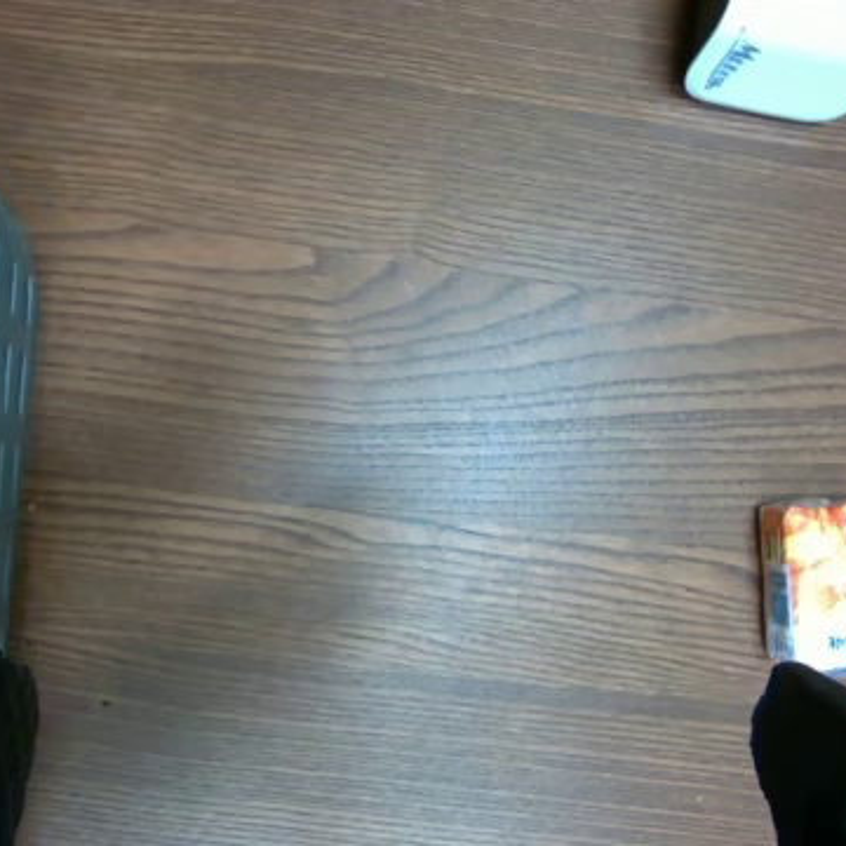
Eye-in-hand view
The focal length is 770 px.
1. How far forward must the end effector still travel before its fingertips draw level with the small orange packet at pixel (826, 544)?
Roughly 0.220 meters ahead of the tips.
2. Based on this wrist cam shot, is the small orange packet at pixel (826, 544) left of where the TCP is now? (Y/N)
N.
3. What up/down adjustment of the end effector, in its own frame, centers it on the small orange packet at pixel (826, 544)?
It's 0.131 meters down.
